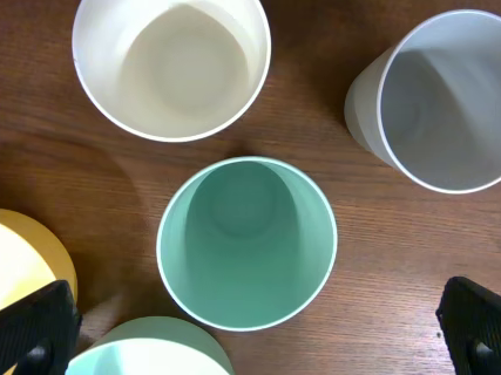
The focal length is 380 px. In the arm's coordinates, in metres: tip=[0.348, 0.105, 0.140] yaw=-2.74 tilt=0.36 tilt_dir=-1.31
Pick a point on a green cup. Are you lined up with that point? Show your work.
Green cup: at (246, 236)
Going straight down, the gripper lands at: (248, 196)
Gap right in the picture ~ -0.001 m
Gap up in the picture ~ -0.027 m
Picture right, in the arm's axes = (cos(yaw), sin(yaw)) = (cos(-2.74), sin(-2.74)) = (-0.920, -0.391)
Picture up, in the arm's axes = (-sin(yaw), cos(yaw)) = (0.391, -0.920)
Move = gap right * picture right + gap up * picture up = -0.001 * (-0.920, -0.391) + (-0.027) * (0.391, -0.920) = (-0.010, 0.025) m
Target = tip + move = (0.348, 0.105) + (-0.010, 0.025) = (0.338, 0.130) m
Length of the move = sqrt((-0.010)**2 + 0.025**2) = 0.027 m
Lined up (within 0.02 m)? 0.027 >= 0.02, so no
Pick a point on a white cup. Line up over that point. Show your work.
White cup: at (171, 45)
Going straight down, the gripper lands at: (248, 196)
Gap right in the picture ~ -0.047 m
Gap up in the picture ~ 0.093 m
Picture right, in the arm's axes = (cos(yaw), sin(yaw)) = (cos(-2.74), sin(-2.74)) = (-0.920, -0.391)
Picture up, in the arm's axes = (-sin(yaw), cos(yaw)) = (0.391, -0.920)
Move = gap right * picture right + gap up * picture up = -0.047 * (-0.920, -0.391) + 0.093 * (0.391, -0.920) = (0.080, -0.067) m
Target = tip + move = (0.348, 0.105) + (0.080, -0.067) = (0.428, 0.038) m
Length of the move = sqrt(0.080**2 + (-0.067)**2) = 0.104 m
Already lined up (within 0.02 m)? 0.104 >= 0.02, so no
